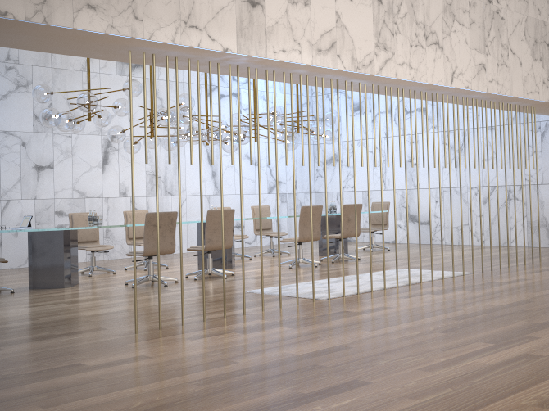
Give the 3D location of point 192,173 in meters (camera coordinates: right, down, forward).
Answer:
(-1.80, -0.72, 16.24)

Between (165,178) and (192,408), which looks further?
(165,178)

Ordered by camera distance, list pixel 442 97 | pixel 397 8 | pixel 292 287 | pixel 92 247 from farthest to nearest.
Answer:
pixel 92 247 → pixel 442 97 → pixel 292 287 → pixel 397 8

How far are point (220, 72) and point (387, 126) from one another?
2.18 meters

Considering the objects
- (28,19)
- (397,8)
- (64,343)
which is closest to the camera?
(28,19)

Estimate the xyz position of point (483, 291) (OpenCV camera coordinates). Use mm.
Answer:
(2386, 977, 8181)

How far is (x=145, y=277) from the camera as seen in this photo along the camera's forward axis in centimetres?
1004

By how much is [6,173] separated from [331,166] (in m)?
7.92

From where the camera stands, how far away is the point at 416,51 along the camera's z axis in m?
8.68

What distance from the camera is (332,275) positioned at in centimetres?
1043

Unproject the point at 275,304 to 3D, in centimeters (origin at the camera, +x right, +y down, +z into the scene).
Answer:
(2, 105, 776)

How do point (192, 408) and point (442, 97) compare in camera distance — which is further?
point (442, 97)

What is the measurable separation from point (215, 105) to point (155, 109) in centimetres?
1025

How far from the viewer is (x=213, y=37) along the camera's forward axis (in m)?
6.63

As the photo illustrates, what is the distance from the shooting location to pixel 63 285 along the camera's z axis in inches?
399

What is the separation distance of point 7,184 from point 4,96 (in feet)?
5.27

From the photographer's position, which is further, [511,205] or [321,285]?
[511,205]

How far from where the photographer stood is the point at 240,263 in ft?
42.7

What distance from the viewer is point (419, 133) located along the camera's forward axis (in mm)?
16247

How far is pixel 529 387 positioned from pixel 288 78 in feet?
16.5

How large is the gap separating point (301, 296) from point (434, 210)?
27.8ft

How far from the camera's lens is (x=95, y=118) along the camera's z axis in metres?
11.3

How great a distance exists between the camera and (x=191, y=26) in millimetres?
6469
